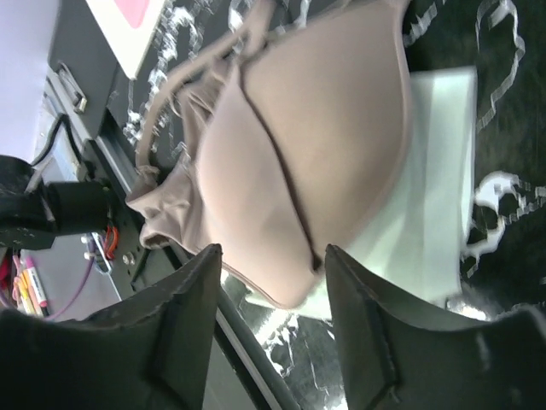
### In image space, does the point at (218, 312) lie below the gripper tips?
yes

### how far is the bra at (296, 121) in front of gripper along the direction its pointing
about 63 mm

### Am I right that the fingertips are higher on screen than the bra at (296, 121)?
no

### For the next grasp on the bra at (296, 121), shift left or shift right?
right

